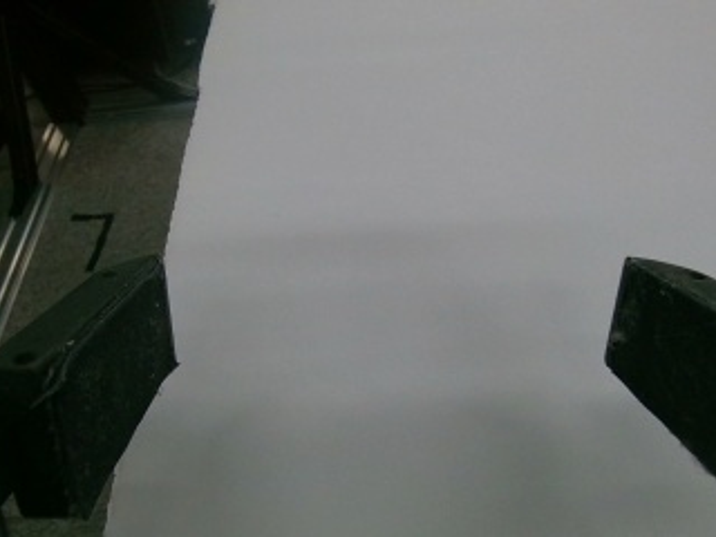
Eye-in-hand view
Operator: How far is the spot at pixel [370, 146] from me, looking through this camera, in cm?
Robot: 19.7 centimetres.
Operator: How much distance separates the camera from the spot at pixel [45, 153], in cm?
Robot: Looks like 82.6 centimetres.
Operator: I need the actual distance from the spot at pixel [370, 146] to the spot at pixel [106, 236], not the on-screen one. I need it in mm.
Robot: Just about 648 millimetres.
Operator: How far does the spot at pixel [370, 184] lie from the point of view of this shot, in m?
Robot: The depth is 0.185 metres.
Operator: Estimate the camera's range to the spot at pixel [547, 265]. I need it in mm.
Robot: The depth is 161 millimetres.
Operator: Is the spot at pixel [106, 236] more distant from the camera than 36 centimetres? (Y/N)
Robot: Y
